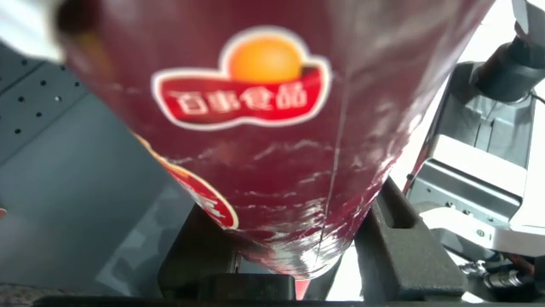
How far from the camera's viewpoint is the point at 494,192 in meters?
0.397

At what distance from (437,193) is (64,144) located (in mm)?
485

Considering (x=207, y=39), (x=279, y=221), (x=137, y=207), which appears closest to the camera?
(x=207, y=39)

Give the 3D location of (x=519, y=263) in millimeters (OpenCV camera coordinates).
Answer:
(291, 125, 332)

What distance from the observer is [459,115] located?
461 millimetres

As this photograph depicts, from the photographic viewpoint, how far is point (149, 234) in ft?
0.836

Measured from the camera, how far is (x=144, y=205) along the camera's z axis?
26.7 centimetres

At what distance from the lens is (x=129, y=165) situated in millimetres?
287

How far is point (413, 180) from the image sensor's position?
0.432m

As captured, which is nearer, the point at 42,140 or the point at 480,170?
the point at 42,140

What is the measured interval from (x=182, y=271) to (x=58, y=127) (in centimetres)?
31.8

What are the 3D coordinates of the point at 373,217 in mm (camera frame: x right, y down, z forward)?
(30, 17, 82)

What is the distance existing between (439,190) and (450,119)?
12.3 cm

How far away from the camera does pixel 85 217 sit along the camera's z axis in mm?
260

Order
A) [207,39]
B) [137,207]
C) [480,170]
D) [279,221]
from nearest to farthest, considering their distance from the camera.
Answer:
[207,39], [279,221], [137,207], [480,170]

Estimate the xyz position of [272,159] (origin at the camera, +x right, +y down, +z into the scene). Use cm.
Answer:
(0.0, 0.0, 4.4)

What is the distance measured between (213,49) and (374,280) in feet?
0.240

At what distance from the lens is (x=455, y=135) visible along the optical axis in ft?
1.448

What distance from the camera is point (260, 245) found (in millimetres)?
73

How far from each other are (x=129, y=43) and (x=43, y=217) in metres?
0.305

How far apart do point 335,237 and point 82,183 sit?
28.3 cm

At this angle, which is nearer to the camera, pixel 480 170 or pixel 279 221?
pixel 279 221

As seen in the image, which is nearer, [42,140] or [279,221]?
[279,221]
